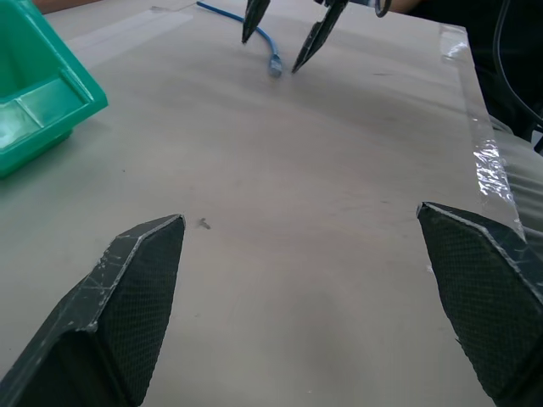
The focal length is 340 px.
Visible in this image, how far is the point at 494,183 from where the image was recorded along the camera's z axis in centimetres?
22.4

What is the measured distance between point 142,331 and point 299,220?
115 millimetres

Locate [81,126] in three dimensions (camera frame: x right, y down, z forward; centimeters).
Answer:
(-12.6, -5.2, 21.9)

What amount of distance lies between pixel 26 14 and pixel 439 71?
0.376 m

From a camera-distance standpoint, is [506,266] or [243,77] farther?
[243,77]

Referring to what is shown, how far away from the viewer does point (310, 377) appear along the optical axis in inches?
4.46

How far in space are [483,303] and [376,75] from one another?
311mm

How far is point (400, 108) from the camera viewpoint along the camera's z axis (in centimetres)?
29.0

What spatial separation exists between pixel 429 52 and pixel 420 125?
205mm

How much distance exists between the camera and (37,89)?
185mm

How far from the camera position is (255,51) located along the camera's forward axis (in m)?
0.342

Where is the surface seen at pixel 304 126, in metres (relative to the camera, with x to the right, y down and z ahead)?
(0.024, -0.057, 0.246)

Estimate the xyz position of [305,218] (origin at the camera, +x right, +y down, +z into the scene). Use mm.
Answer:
(18, 7, 178)

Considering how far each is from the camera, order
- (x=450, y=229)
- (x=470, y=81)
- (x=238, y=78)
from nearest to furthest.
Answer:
(x=450, y=229) < (x=238, y=78) < (x=470, y=81)

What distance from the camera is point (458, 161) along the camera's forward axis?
238 mm

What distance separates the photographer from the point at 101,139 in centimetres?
21.2

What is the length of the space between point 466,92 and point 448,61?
9.3 cm

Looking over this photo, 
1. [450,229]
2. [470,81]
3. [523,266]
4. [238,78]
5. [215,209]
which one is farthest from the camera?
[470,81]

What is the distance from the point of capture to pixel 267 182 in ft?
0.643

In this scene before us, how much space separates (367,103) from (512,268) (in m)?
0.250

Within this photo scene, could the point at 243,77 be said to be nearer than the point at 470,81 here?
Yes

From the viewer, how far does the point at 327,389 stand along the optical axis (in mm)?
110
